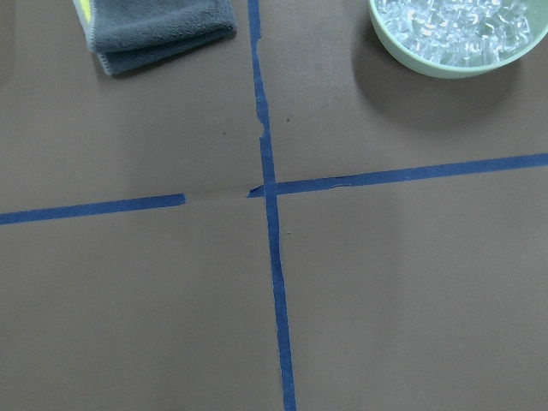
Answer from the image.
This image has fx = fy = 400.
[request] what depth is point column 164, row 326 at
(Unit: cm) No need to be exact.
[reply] 33
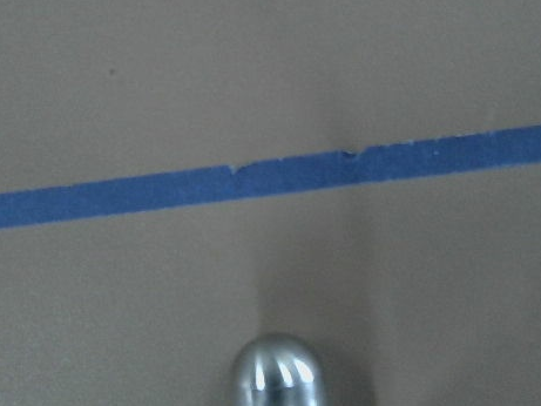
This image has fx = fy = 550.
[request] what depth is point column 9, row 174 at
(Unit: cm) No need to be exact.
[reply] 15
